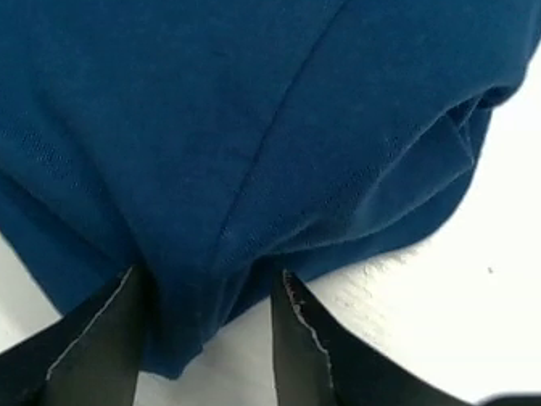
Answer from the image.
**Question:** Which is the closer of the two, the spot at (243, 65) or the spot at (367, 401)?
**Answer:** the spot at (367, 401)

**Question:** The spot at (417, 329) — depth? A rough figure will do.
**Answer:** ~180 mm

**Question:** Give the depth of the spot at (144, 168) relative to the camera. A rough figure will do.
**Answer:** ~156 mm

